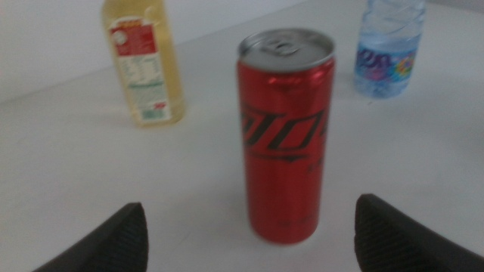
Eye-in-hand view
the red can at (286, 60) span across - 51mm
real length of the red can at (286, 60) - 151mm
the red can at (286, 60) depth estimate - 177mm
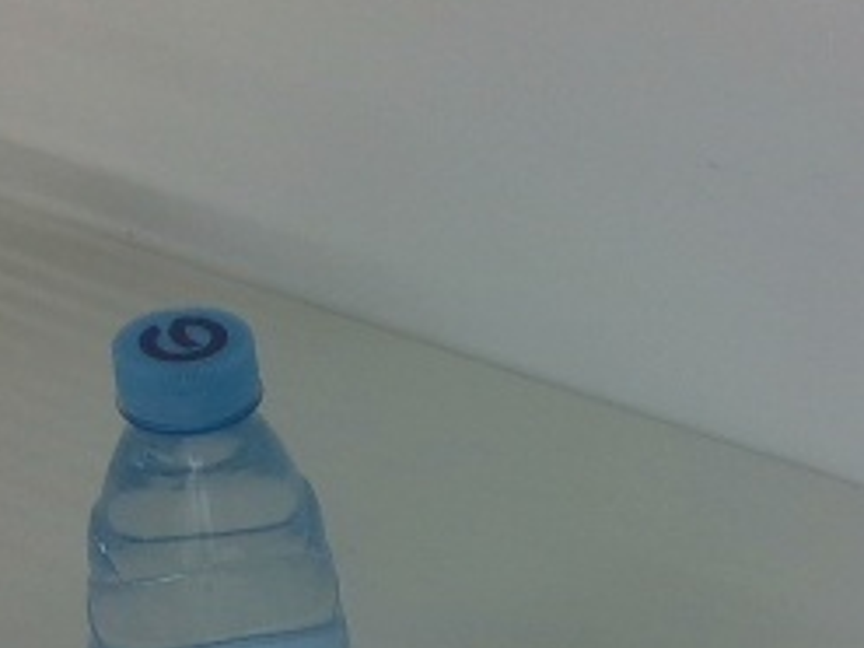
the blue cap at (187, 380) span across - 30mm
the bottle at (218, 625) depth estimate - 367mm
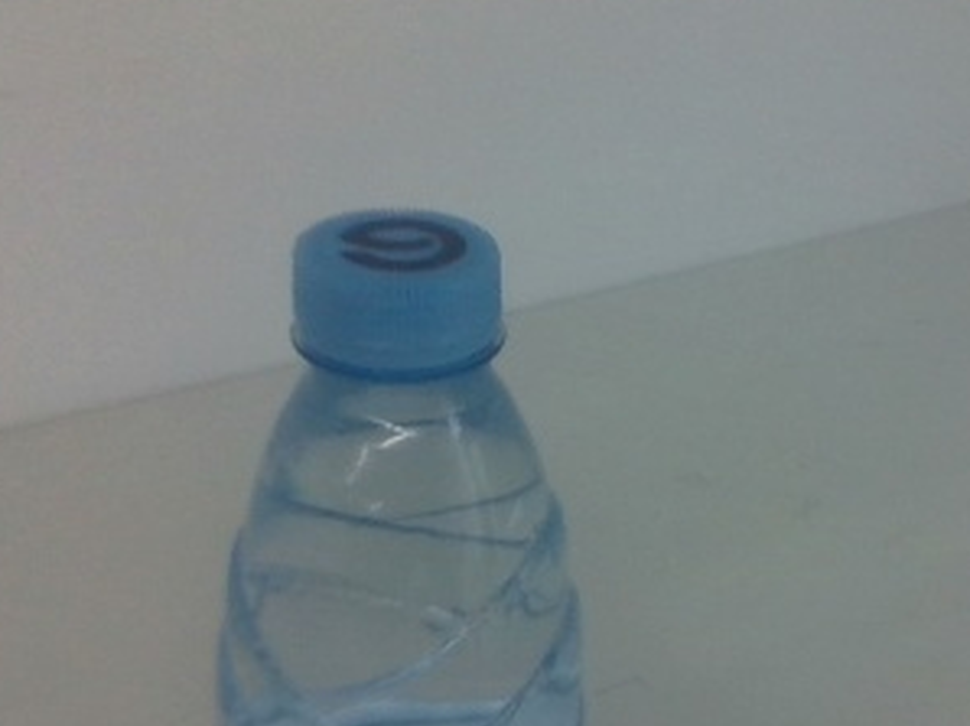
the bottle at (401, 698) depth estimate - 230mm
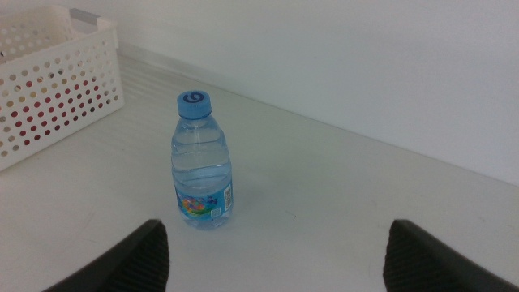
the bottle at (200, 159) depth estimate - 366mm
